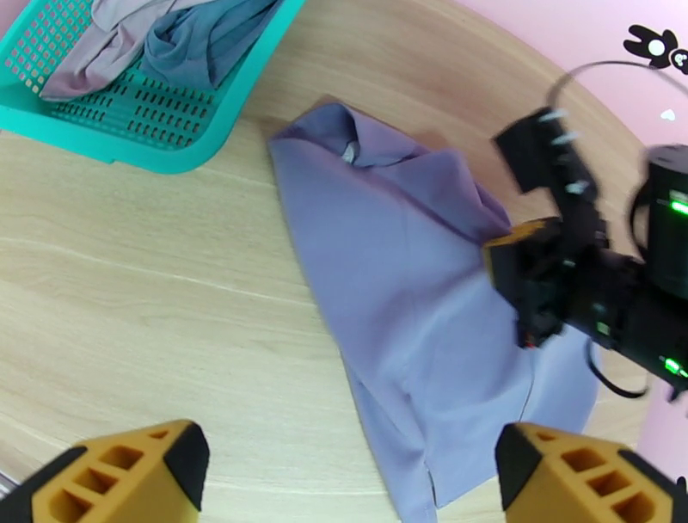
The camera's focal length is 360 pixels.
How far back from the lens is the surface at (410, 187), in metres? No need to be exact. 0.31 m
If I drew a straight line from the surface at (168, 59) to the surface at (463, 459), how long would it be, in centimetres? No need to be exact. 49 cm
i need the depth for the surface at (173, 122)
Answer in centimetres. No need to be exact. 26 cm
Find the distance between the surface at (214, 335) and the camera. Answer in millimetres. 274 mm
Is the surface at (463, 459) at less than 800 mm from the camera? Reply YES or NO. YES
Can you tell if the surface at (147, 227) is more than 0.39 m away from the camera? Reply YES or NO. NO
